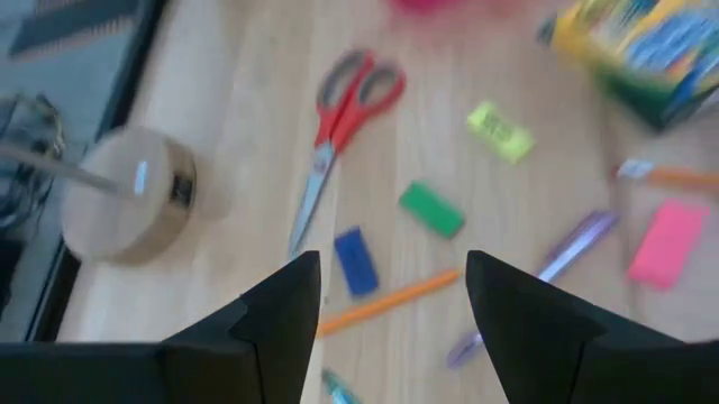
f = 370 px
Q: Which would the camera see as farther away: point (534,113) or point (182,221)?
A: Point (182,221)
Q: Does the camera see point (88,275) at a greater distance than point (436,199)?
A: Yes
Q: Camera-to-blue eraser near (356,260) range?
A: 26.2 cm
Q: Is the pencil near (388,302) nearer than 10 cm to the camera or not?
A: No
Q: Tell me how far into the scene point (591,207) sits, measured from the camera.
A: 22.2 cm
